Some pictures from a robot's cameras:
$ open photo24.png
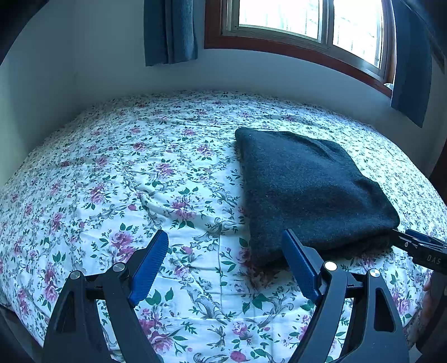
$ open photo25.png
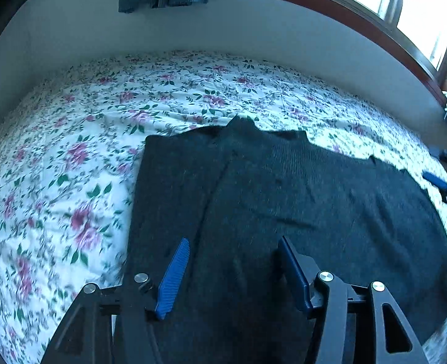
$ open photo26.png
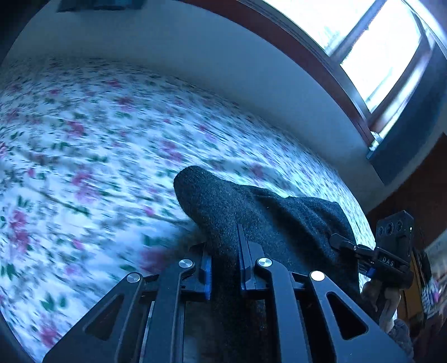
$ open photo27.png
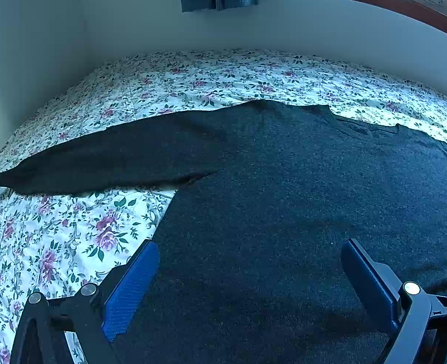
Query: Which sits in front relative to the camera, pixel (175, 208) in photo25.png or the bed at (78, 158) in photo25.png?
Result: pixel (175, 208) in photo25.png
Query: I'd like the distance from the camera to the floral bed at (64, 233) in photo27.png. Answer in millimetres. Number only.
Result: 220
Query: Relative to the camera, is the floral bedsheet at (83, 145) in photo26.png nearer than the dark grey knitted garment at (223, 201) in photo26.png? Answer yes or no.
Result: No
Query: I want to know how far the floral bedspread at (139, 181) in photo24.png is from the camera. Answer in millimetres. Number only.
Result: 252
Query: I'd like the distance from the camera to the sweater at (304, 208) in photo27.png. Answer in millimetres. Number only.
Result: 223
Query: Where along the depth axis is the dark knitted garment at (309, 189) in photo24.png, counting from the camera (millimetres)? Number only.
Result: 196
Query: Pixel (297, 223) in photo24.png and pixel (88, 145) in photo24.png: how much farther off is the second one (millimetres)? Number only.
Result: 184
